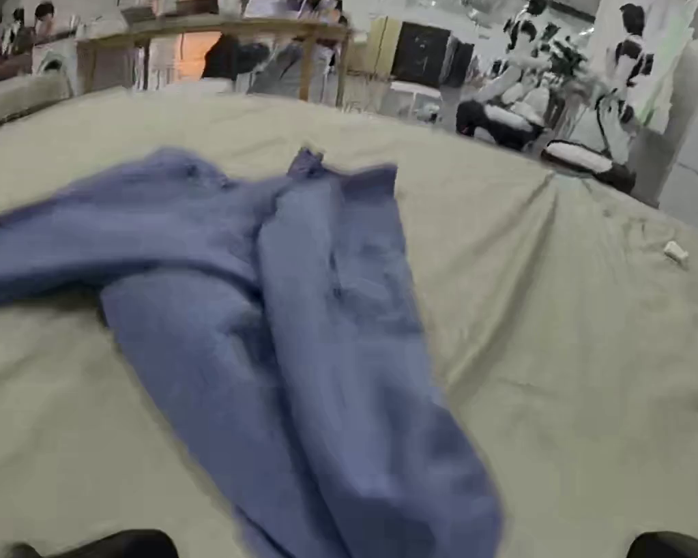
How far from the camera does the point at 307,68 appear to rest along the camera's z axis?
5.569 ft

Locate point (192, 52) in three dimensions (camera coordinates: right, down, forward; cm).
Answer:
(-300.8, -429.1, 629.4)

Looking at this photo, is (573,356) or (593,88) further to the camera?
(593,88)

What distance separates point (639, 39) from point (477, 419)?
300.9 cm

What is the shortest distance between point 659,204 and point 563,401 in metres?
2.987

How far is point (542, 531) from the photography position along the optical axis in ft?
0.475

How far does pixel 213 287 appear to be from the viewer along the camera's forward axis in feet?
0.725

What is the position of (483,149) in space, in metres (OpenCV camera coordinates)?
(0.293, -0.303, 0.821)

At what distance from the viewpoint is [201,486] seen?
15.6 cm

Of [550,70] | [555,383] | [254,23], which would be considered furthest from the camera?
[550,70]

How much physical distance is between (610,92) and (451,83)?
19.390 feet

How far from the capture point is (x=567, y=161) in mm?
2337

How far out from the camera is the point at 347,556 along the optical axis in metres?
0.127

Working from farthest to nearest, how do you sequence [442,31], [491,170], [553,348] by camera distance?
[442,31] > [491,170] > [553,348]

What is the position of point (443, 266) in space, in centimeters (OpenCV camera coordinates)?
(8.3, -1.2, 33.9)

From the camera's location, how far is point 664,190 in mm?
2161

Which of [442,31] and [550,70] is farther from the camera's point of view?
[442,31]

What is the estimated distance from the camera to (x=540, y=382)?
231mm

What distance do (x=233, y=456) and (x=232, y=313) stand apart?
7.6 centimetres

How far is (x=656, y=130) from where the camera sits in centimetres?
234.5

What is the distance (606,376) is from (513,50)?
3506 mm

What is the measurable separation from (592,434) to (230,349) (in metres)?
0.221

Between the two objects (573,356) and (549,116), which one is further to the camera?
(549,116)
